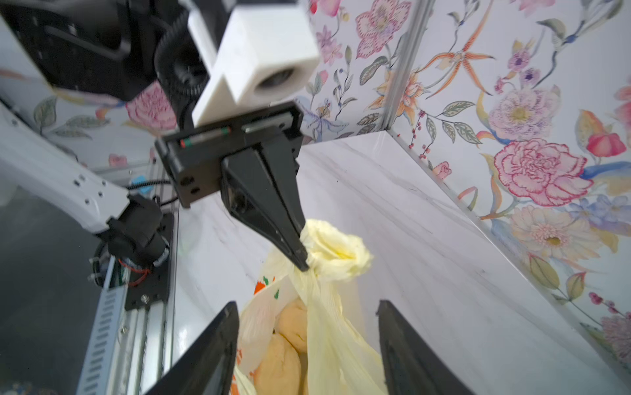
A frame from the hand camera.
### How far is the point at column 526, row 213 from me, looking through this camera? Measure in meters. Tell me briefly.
Along the camera's viewing axis, the point at column 526, row 213 is 0.498 meters out.

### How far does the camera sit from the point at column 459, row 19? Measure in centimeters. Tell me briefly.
The camera sees the point at column 459, row 19 at a depth of 54.6 centimeters.

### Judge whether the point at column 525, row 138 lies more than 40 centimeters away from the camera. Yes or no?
yes

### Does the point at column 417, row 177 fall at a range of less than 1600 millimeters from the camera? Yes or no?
yes

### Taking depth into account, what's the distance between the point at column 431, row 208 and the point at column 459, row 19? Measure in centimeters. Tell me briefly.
Straight-line distance, the point at column 431, row 208 to the point at column 459, row 19: 44.3 centimeters.

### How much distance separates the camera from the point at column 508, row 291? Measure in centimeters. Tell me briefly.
The distance between the lens and the point at column 508, row 291 is 44.9 centimeters.

